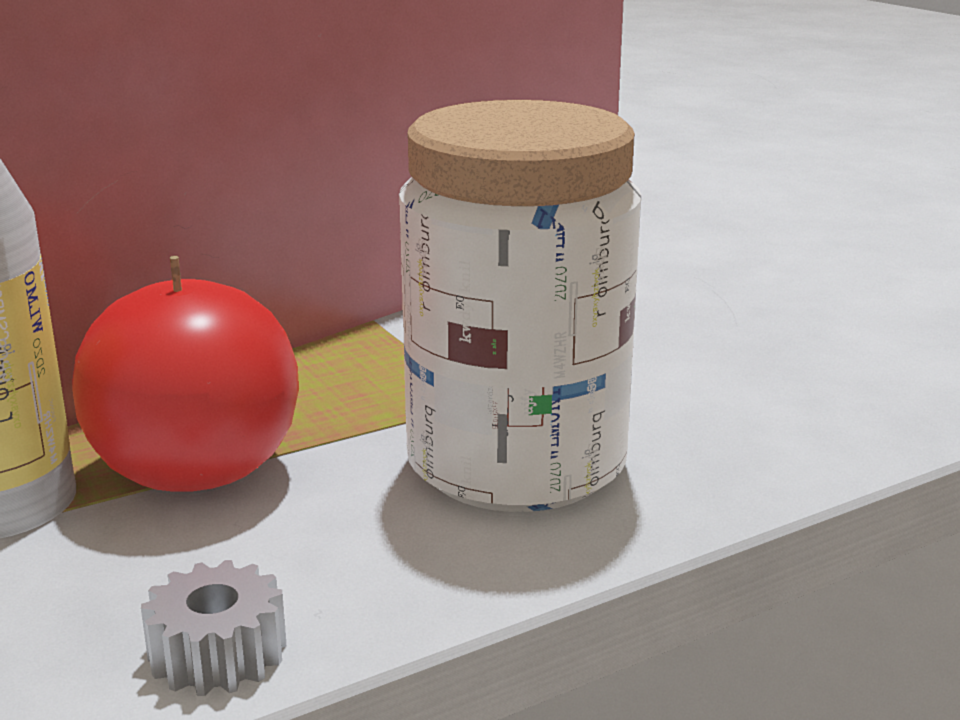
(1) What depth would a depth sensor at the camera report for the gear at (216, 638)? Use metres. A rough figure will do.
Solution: Around 0.29 m.
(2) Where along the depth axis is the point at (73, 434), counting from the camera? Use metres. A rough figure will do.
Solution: Around 0.42 m.
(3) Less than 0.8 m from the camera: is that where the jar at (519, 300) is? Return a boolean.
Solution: True
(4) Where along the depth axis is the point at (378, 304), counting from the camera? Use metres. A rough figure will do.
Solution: Around 0.50 m.
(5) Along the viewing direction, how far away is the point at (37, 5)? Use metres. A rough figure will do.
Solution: Around 0.37 m.
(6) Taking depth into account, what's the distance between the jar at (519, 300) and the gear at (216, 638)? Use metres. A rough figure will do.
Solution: Around 0.12 m.
